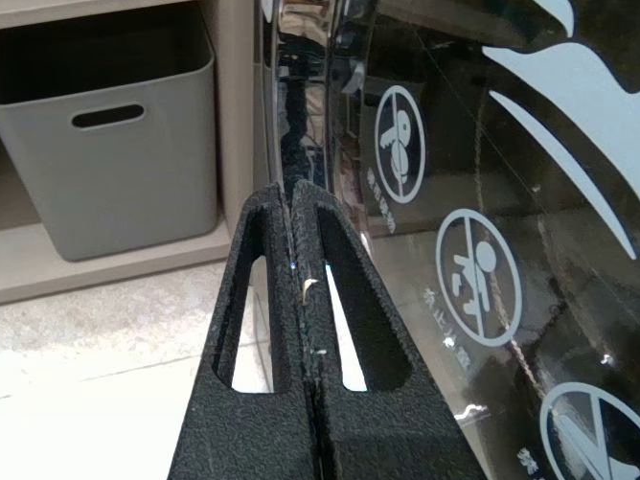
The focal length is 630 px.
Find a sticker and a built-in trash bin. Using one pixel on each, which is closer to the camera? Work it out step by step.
Sticker: at (476, 261), depth: about 22.9 cm
Built-in trash bin: at (105, 141), depth: about 71.6 cm
Compare the depths: 22.9 < 71.6
Closer to the camera: sticker
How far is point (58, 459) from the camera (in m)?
0.747
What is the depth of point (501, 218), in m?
0.211
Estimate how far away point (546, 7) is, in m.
0.176
